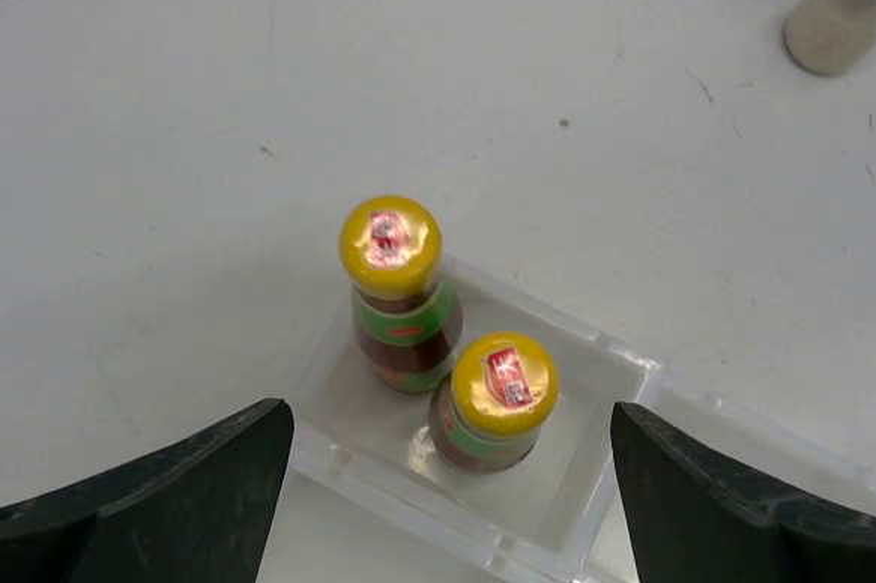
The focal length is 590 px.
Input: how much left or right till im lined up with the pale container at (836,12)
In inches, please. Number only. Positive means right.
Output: 10.0
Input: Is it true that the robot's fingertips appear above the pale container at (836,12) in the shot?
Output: no
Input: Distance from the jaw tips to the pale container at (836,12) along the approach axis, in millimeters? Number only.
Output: 350
